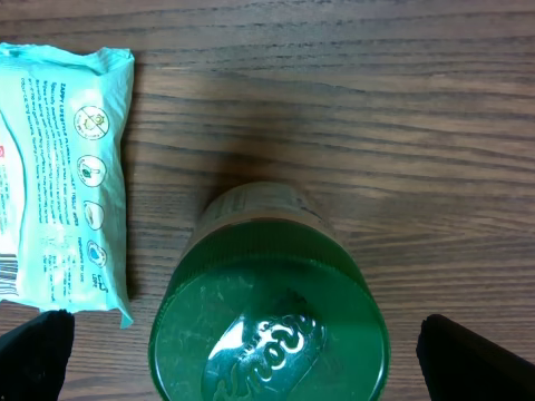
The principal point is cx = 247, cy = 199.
[request] The teal wipes packet's position minus the fingertip position, in camera axes x right, y up, z backward, units of millimetres: what is it?
[reply] [-86, 48, -53]
[request] What are the camera-frame x, y, z coordinates of the green-capped bottle, in millimetres? The axes are x right, y up, z backward.
[reply] [5, -25, -87]
